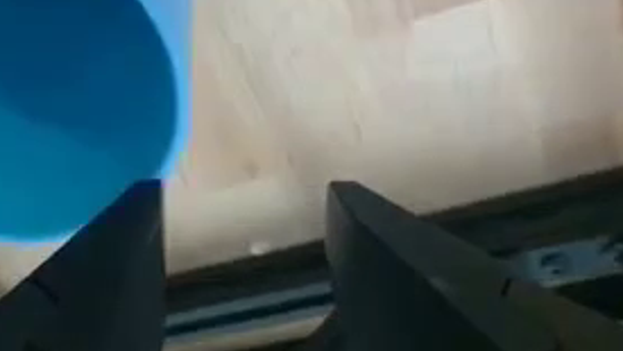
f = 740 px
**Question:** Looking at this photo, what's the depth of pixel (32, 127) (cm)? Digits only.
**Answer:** 16.3

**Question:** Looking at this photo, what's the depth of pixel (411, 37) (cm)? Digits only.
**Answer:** 23.4

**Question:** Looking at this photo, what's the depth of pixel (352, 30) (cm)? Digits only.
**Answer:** 23.1

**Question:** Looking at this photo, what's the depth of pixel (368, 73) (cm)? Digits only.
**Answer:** 24.3

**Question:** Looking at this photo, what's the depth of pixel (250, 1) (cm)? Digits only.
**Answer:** 22.3

